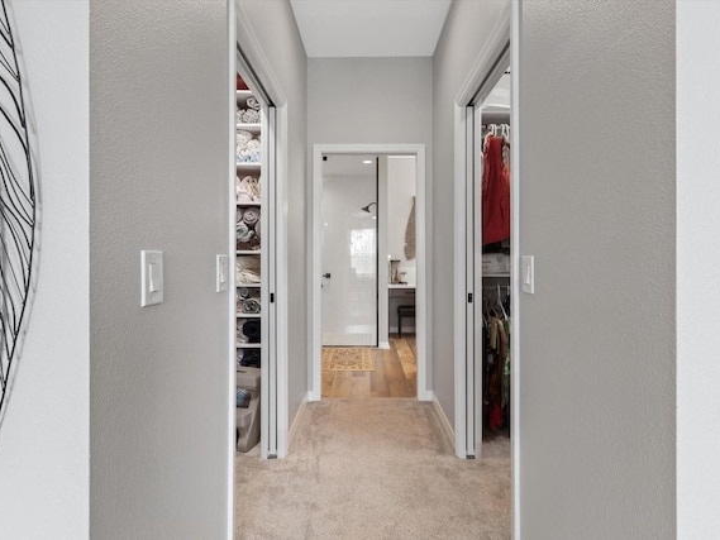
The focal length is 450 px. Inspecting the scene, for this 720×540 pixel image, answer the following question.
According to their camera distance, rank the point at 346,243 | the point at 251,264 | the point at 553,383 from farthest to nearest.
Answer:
the point at 346,243 > the point at 251,264 > the point at 553,383

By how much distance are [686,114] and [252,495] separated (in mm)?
2174

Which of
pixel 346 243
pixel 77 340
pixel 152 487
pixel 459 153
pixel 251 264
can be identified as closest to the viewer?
pixel 77 340

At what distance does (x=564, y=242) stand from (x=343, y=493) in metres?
1.59

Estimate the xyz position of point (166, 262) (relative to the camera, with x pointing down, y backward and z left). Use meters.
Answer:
(-0.02, -1.09, 0.47)

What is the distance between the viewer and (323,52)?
330cm

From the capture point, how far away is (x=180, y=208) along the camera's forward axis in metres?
1.16

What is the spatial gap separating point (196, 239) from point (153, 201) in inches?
10.3

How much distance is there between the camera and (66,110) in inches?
31.6

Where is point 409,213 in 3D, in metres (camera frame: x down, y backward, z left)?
(-0.82, -6.40, -0.71)

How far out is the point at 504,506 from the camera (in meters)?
1.99

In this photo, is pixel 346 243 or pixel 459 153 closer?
pixel 459 153

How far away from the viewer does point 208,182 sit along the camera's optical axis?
4.45 feet

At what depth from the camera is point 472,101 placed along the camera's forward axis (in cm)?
242

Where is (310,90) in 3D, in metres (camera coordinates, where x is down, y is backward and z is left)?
(-1.36, -3.38, 0.37)

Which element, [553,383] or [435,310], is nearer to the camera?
[553,383]

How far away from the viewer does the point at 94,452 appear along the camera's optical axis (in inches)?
32.7

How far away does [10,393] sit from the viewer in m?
0.83

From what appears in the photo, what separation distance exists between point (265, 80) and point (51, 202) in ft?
5.13

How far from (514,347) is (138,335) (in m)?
1.14

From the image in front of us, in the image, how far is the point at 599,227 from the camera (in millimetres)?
987

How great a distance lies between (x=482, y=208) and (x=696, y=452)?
2.11 meters

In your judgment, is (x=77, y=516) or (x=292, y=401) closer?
(x=77, y=516)
